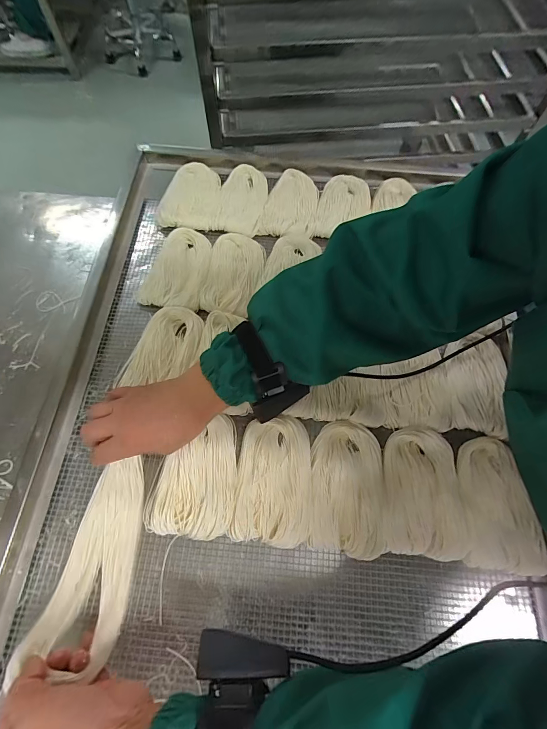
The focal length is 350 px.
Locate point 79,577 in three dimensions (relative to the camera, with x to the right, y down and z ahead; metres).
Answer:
(-0.196, 0.215, 0.350)

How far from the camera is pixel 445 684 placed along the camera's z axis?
219mm

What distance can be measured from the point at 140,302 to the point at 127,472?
0.768 ft

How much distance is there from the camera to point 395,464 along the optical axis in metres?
0.410

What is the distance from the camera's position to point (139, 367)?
439 mm

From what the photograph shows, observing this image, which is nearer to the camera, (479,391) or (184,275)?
(479,391)

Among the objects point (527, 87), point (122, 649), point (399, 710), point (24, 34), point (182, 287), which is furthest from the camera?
point (24, 34)

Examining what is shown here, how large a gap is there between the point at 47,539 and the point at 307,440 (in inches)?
12.23

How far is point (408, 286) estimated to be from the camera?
0.941 feet

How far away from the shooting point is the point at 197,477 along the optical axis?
1.295 ft

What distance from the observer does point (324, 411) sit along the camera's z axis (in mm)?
429

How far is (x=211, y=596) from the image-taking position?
0.367 metres

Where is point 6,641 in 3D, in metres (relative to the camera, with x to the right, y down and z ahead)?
(-0.266, 0.276, 0.345)

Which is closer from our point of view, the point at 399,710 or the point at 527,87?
the point at 399,710

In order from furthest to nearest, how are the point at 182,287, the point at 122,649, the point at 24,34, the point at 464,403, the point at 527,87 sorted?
the point at 24,34
the point at 527,87
the point at 182,287
the point at 464,403
the point at 122,649

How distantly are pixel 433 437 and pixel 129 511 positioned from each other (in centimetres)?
35.6

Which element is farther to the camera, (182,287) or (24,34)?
(24,34)

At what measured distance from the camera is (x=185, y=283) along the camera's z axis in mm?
496

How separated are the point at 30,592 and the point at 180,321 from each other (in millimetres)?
343

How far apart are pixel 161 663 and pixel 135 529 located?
12.6 centimetres

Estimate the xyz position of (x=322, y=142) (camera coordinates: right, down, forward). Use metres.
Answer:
(0.134, -0.603, 0.942)

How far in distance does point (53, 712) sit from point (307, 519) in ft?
0.811

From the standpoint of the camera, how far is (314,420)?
43.3 centimetres
